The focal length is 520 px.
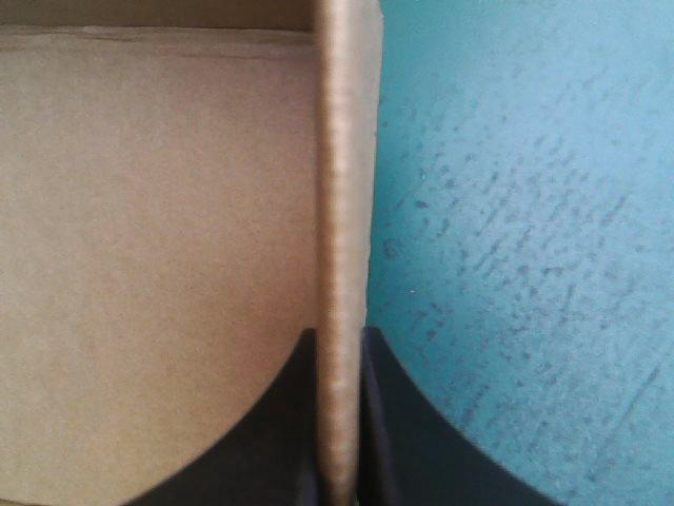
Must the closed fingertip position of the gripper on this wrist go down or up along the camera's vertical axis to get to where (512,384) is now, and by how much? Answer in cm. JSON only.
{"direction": "down", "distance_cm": 3.3}

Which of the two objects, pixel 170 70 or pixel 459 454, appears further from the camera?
pixel 170 70

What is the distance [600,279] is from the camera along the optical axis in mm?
216

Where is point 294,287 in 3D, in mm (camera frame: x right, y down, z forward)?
(-15, 21, 186)

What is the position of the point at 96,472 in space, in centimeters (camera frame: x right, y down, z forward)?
(-9.8, 10.0, 21.5)

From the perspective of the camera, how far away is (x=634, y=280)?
0.700 ft

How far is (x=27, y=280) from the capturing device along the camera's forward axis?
207 millimetres

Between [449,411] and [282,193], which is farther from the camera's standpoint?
[449,411]

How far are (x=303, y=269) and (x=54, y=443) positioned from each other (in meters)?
0.13

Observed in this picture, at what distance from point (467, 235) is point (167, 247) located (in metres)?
0.12

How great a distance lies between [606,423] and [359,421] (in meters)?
0.17

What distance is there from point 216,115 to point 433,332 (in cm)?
12.8

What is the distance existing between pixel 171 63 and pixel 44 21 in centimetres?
4.9

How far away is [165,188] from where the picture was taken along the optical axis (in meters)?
0.19

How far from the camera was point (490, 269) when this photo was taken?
0.23m

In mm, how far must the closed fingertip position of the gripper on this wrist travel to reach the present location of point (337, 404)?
33

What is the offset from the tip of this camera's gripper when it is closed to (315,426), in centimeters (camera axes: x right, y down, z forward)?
(-0.4, -0.2, -4.2)

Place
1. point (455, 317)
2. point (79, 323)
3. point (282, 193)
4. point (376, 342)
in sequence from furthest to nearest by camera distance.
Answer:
point (455, 317) > point (79, 323) > point (282, 193) > point (376, 342)

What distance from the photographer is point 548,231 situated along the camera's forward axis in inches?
8.70

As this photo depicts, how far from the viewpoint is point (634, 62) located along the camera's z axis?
21.8 centimetres

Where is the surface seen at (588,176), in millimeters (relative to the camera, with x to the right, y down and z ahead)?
(105, -22, 219)

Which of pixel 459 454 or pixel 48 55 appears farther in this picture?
pixel 48 55

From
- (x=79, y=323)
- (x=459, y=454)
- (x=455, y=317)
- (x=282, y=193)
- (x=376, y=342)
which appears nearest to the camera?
(x=459, y=454)

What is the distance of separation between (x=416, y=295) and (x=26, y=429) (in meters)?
0.17

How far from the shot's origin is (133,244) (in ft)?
0.64

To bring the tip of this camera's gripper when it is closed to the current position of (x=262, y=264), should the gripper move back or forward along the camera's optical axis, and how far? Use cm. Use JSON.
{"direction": "forward", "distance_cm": 6.4}

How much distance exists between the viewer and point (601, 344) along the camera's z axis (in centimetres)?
21.4
